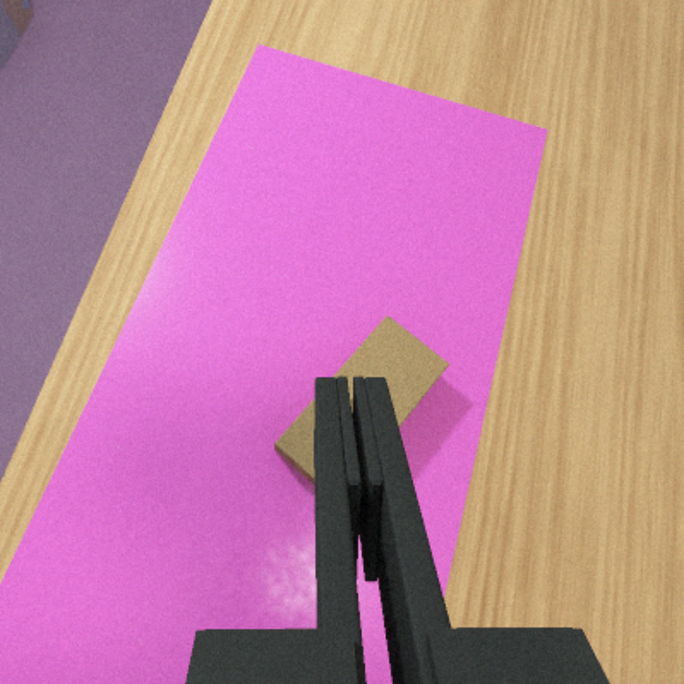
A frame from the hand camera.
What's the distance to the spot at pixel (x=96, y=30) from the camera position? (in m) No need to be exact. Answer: 1.30 meters.
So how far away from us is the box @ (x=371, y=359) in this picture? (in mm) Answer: 401 millimeters.
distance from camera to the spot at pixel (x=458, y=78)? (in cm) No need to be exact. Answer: 52 centimeters.
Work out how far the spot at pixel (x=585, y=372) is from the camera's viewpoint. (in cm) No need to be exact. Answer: 44 centimeters.
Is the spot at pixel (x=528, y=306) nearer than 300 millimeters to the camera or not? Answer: No.
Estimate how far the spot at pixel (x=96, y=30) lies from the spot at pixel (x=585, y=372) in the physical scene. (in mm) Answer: 1336 millimeters.
